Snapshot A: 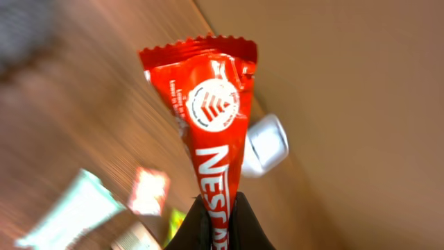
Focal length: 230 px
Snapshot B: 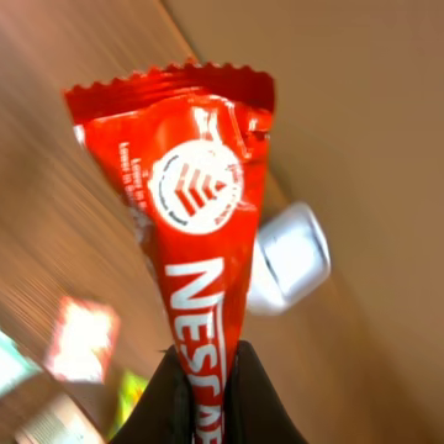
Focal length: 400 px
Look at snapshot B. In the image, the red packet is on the left.
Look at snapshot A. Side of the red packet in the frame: left.
